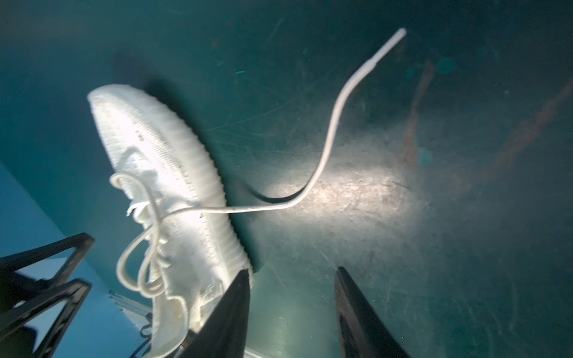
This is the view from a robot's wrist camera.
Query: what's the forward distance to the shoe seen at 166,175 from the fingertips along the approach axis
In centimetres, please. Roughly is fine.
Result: The shoe seen at 166,175: 9 centimetres.
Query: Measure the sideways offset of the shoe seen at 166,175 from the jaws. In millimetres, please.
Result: Should be 102 millimetres to the left.
